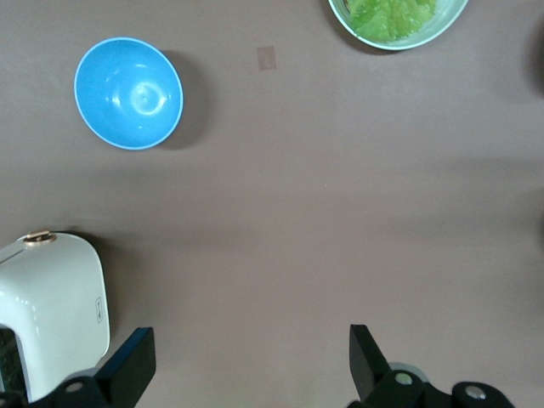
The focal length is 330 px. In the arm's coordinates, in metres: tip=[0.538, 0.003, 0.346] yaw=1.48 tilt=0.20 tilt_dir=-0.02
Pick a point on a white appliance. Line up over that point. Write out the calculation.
White appliance: at (53, 305)
Going straight down, the gripper lands at: (264, 184)
Offset right in the image ≈ -0.266 m
Offset up in the image ≈ -0.124 m
Image right, in the arm's axes = (cos(yaw), sin(yaw)) = (cos(1.48), sin(1.48)) = (0.091, 0.996)
Image up, in the arm's axes = (-sin(yaw), cos(yaw)) = (-0.996, 0.091)
Move = offset right × image right + offset up × image up = -0.266 × (0.091, 0.996) + (-0.124) × (-0.996, 0.091) = (0.099, -0.276) m
Goal = tip + move = (0.538, 0.003) + (0.099, -0.276) = (0.637, -0.273) m
Distance to move = √(0.099² + (-0.276)²) = 0.293 m
Lined up to begin with (within 0.02 m)? 0.293 ≥ 0.02, so no
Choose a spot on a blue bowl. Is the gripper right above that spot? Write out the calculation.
Blue bowl: at (127, 85)
Going straight down, the gripper lands at: (264, 184)
Offset right in the image ≈ -0.184 m
Offset up in the image ≈ 0.145 m
Image right, in the arm's axes = (cos(yaw), sin(yaw)) = (cos(1.48), sin(1.48)) = (0.091, 0.996)
Image up, in the arm's axes = (-sin(yaw), cos(yaw)) = (-0.996, 0.091)
Move = offset right × image right + offset up × image up = -0.184 × (0.091, 0.996) + 0.145 × (-0.996, 0.091) = (-0.161, -0.170) m
Goal = tip + move = (0.538, 0.003) + (-0.161, -0.170) = (0.377, -0.167) m
Distance to move = √((-0.161)² + (-0.170)²) = 0.234 m
Lined up (within 0.02 m)? 0.234 ≥ 0.02, so no
